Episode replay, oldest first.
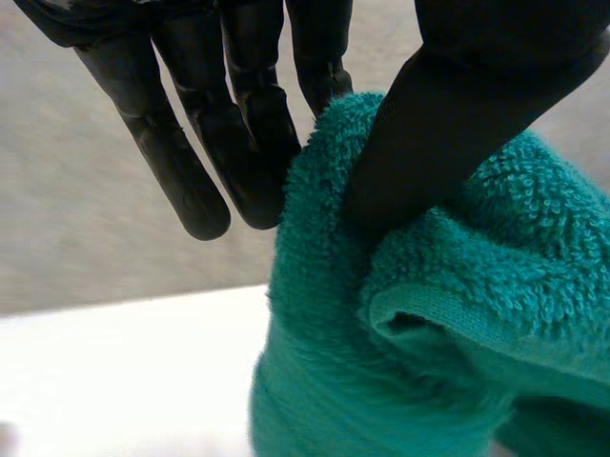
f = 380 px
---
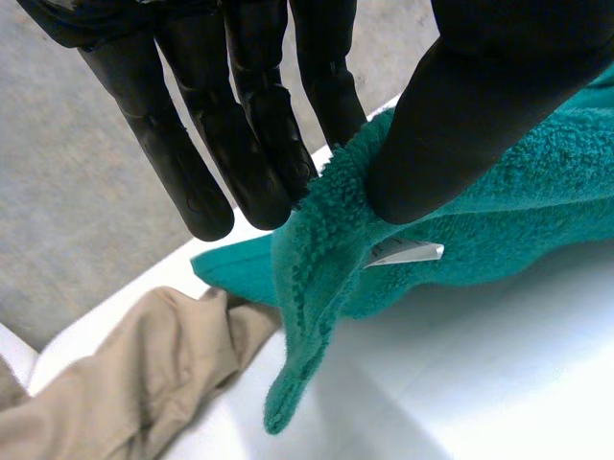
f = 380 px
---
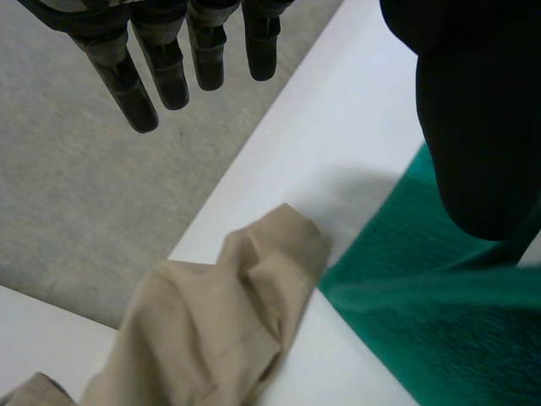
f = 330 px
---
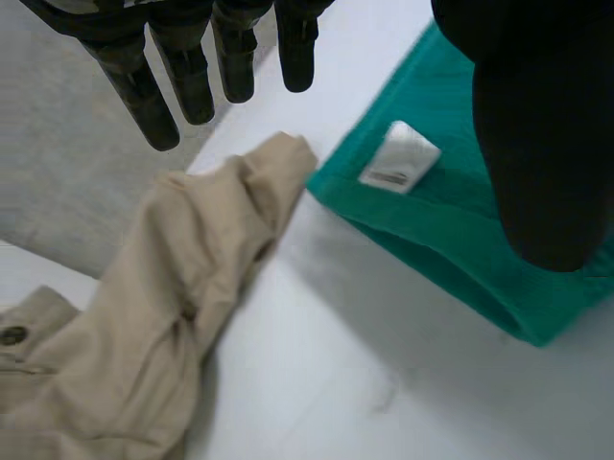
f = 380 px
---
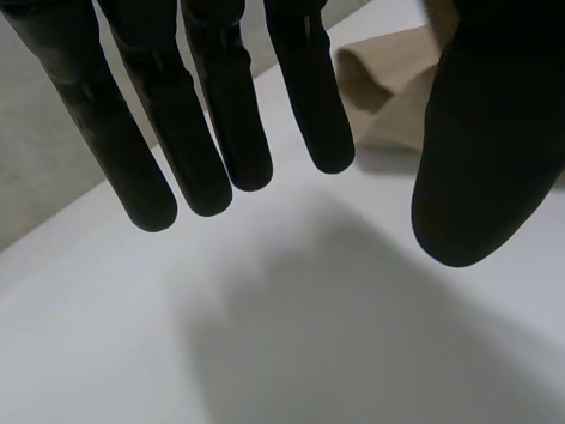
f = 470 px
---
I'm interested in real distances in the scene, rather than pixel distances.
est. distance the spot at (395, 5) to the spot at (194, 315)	16 inches
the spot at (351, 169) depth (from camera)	10 inches
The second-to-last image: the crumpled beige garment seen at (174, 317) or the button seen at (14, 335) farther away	the button
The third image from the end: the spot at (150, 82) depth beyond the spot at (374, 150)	11 inches
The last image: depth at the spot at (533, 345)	5 inches
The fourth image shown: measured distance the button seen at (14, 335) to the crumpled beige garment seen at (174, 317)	6 inches
